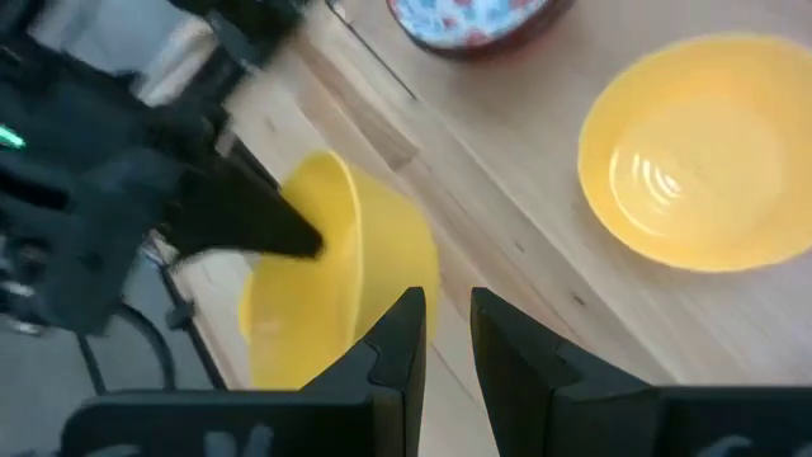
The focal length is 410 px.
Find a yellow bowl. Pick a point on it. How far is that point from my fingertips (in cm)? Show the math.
Where the fingertips would meet: pixel (448, 302), depth ≈ 10.9 cm
Yellow bowl: pixel (694, 156), depth ≈ 22.9 cm
Ahead = object depth - fingertip depth = 22.9 - 10.9 = 12.0 cm
Right of the fingertips ≈ 15.0 cm
Down from the fingertips ≈ -6.1 cm
Straight-line distance = sqrt(ahead^2 + right^2 + down^2) = sqrt(12.0^2 + 15.0^2 + (-6.1)^2) = 20.2 cm
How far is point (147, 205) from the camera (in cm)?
12.8
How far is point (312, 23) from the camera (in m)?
0.568
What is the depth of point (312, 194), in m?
0.216
